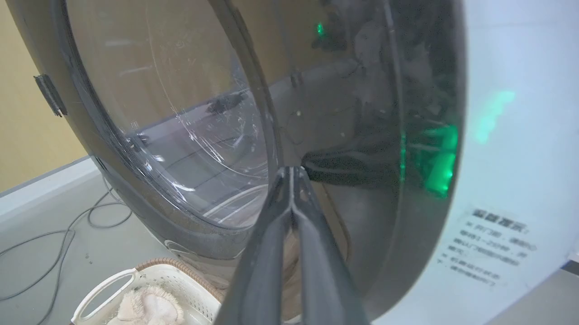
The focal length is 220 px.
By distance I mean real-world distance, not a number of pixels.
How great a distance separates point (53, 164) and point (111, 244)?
47.5cm

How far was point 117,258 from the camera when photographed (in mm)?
613

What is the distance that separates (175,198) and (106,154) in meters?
0.13

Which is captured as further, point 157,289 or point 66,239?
point 66,239

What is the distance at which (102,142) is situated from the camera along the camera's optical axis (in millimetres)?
328

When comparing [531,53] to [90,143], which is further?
[90,143]

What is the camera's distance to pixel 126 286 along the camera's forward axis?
0.41 metres

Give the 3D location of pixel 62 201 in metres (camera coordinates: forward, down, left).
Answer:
(0.799, 0.151, 0.854)

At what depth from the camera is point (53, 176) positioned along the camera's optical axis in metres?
0.83

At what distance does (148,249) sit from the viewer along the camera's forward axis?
634mm

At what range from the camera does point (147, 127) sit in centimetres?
32.8

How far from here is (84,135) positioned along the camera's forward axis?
323 mm

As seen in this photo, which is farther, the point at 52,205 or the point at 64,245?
the point at 52,205

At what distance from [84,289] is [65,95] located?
0.54 m

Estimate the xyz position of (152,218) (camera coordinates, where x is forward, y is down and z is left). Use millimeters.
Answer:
(333, 87, 206)

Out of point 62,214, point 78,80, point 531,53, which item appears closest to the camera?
point 531,53

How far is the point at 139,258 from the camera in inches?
24.11

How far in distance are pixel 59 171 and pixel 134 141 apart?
851 mm

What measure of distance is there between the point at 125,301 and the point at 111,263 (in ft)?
0.94

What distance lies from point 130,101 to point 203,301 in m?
0.39

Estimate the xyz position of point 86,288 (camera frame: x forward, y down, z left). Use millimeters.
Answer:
(545, 331, 525)

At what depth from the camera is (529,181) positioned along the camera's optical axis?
3.26 inches

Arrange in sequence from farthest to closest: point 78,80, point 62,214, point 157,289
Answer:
point 62,214, point 157,289, point 78,80
